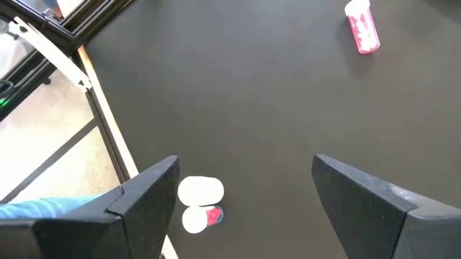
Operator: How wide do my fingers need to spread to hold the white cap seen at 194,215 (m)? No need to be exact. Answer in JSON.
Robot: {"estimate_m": 0.03}
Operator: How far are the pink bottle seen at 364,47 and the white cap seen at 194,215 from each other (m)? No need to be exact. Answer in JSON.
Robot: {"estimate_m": 0.27}
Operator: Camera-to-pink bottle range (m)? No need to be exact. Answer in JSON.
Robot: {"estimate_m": 0.27}
